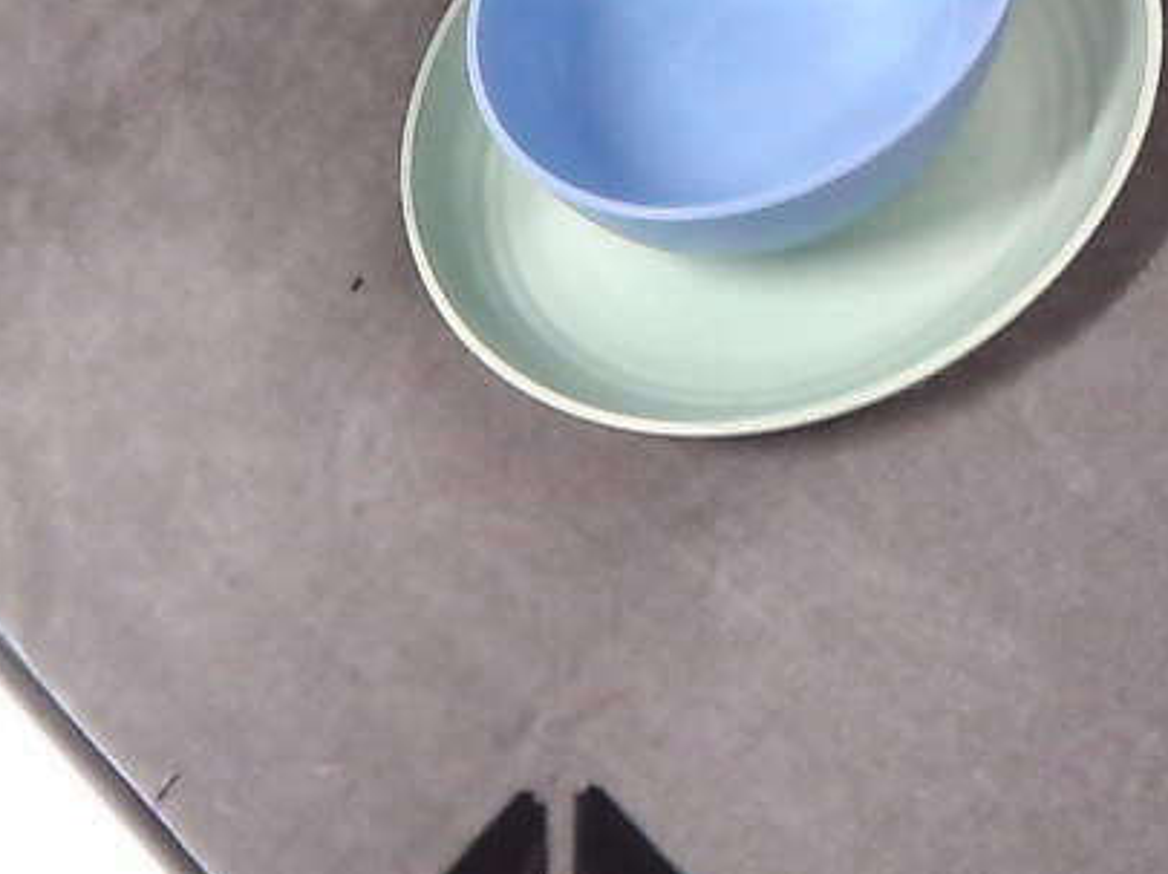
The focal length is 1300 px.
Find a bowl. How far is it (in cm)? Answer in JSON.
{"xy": [733, 33], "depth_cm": 36.8}
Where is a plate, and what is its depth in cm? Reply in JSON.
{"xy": [641, 338], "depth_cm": 35.4}
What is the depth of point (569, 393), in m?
0.339
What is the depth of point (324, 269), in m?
0.405
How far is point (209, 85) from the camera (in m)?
0.450
